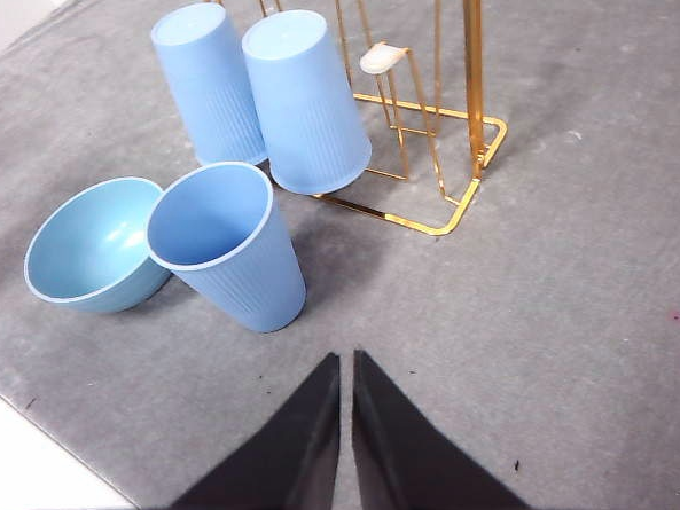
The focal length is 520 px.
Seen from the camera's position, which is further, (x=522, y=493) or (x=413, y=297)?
(x=413, y=297)

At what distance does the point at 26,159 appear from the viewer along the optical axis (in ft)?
1.978

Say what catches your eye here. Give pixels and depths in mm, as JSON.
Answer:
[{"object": "cupboard", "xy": [388, 60], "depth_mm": 298}, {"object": "bowl", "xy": [90, 245], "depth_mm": 446}]

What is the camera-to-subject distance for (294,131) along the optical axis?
13.82 inches

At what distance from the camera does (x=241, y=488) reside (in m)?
0.071

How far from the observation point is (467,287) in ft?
1.190

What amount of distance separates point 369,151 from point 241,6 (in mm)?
413

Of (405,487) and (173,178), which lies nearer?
(405,487)

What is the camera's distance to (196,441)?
34.7cm

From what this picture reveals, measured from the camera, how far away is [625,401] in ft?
0.967

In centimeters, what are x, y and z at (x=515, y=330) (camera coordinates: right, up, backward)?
(11.4, -4.9, -33.5)

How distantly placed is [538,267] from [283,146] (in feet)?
0.643

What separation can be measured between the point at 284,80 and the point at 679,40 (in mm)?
361

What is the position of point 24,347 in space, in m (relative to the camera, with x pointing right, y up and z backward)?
(-0.262, -0.077, -0.435)

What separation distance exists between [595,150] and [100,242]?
0.415m

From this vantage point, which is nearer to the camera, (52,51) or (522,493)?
(522,493)

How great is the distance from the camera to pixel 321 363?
0.376ft

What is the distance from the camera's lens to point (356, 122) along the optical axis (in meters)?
0.378
